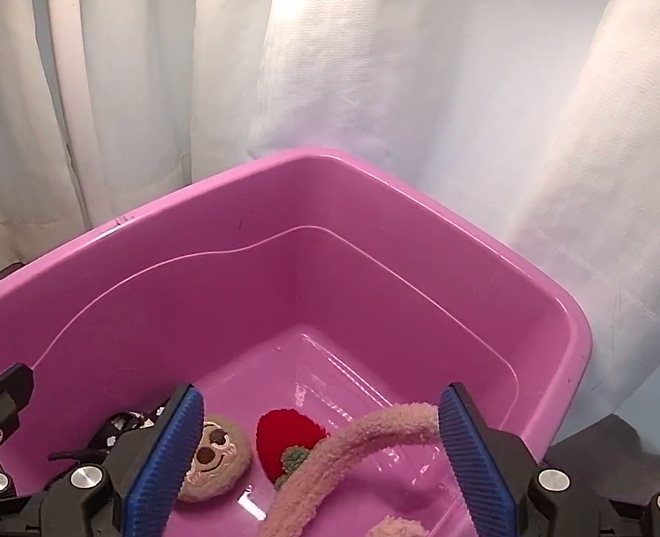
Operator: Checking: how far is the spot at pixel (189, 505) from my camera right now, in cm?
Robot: Around 27.9 cm.
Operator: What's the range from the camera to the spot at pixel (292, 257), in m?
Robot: Around 0.354 m.
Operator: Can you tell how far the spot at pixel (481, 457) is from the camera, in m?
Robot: Around 0.084 m.
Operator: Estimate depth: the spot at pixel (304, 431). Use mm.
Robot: Around 308 mm.
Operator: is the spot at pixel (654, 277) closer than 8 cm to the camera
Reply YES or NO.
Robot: NO.
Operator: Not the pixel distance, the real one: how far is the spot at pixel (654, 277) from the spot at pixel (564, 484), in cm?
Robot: Around 15.6 cm.
